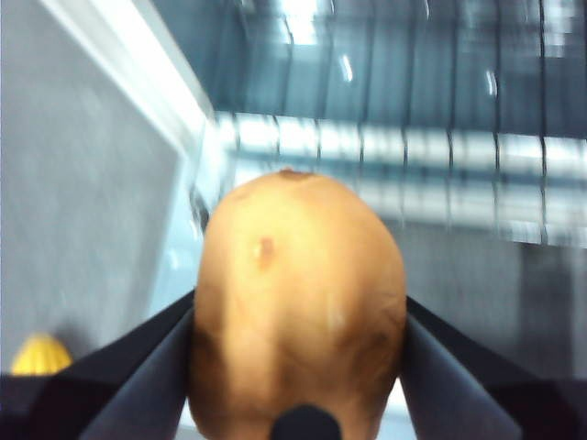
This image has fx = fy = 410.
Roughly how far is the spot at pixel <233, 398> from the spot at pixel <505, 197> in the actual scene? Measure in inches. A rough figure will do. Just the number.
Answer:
10
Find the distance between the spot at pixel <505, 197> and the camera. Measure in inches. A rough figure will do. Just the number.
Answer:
11
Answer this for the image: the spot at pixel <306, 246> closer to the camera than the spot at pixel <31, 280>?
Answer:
Yes
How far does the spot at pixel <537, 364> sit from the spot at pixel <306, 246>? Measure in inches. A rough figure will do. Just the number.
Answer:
9
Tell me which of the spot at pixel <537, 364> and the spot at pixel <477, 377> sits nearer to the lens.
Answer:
spot at pixel <477, 377>
